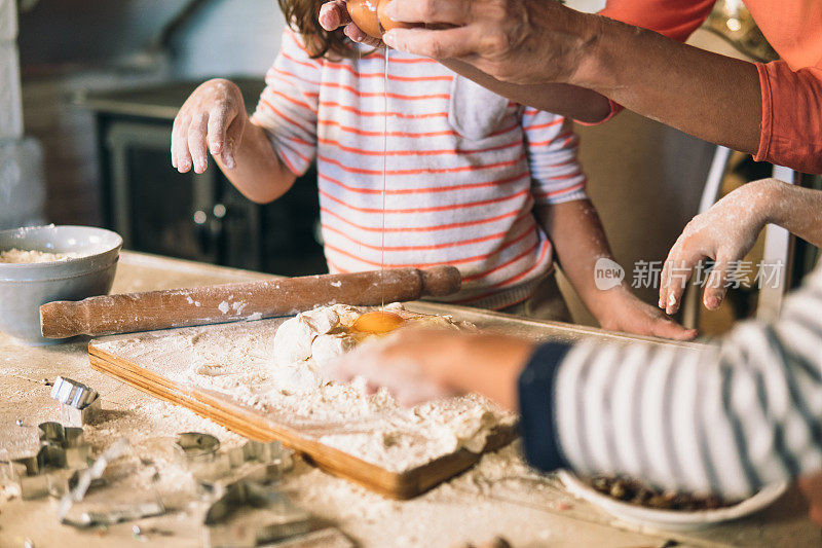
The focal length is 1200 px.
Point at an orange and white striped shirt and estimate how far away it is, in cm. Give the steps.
Position in the image: (421, 166)
Endpoints: (267, 85), (551, 246)
Size in the image = √((551 - 267)² + (246 - 85)²) = 326 px
Real size ≈ 35.4 cm
Depth = focal length · real size / size in the image = 1200 · 35.4 / 326 = 130.3 cm
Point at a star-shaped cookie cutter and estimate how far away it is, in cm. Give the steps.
Position in the image: (231, 459)
Endpoints: (175, 449), (292, 464)
Size in the image = √((292 - 175)² + (464 - 449)²) = 118 px
Real size ≈ 8.8 cm
Depth = focal length · real size / size in the image = 1200 · 8.8 / 118 = 89.5 cm
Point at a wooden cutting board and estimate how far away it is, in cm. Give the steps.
Position in the image: (294, 433)
Endpoints: (97, 367), (701, 346)
Size in the image = √((701 - 97)² + (367 - 346)²) = 604 px
Real size ≈ 48.4 cm
Depth = focal length · real size / size in the image = 1200 · 48.4 / 604 = 96.2 cm
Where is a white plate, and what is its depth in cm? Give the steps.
Position in the image: (671, 515)
Endpoints: (566, 488), (776, 499)
Size in the image = √((776 - 566)² + (499 - 488)²) = 210 px
Real size ≈ 14.3 cm
Depth = focal length · real size / size in the image = 1200 · 14.3 / 210 = 81.7 cm
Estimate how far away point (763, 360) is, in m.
0.720
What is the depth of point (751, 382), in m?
0.718
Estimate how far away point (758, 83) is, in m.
0.995
